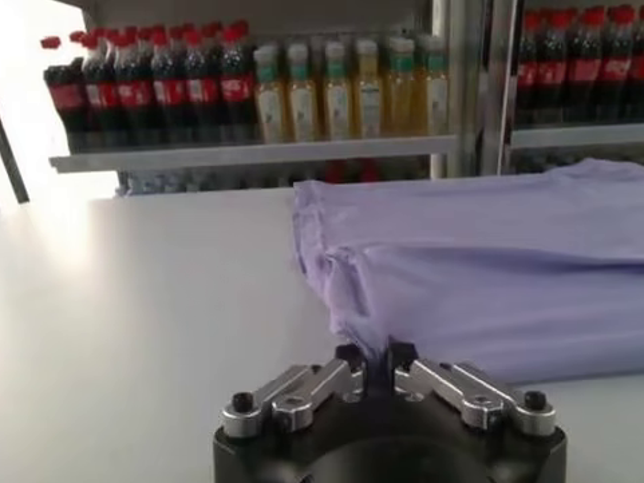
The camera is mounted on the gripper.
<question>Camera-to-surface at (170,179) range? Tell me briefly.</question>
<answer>Roughly 47.5 inches.</answer>
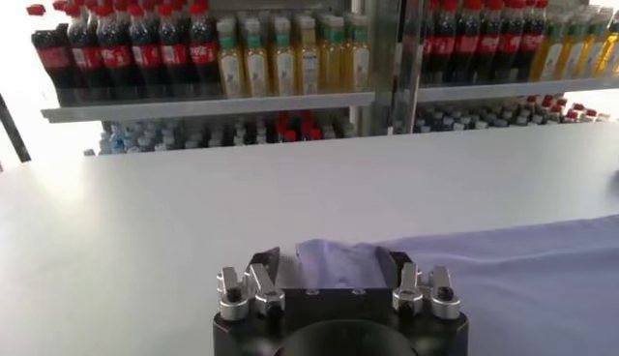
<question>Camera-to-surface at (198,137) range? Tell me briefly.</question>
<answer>Roughly 40.8 inches.</answer>
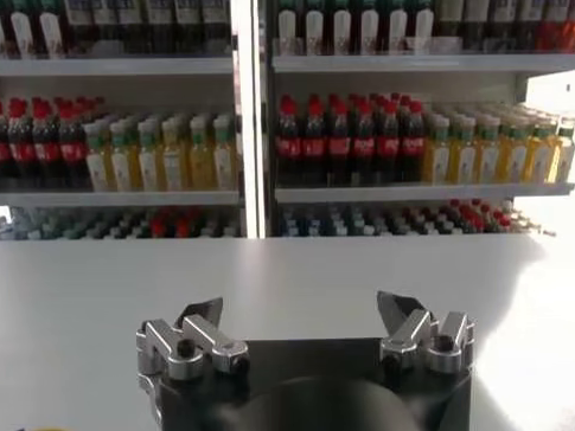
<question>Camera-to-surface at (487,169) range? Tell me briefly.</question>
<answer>Roughly 44.3 inches.</answer>
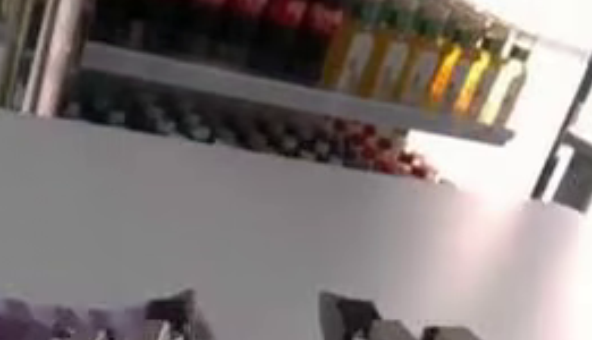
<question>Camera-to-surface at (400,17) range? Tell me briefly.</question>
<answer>Roughly 51.3 inches.</answer>
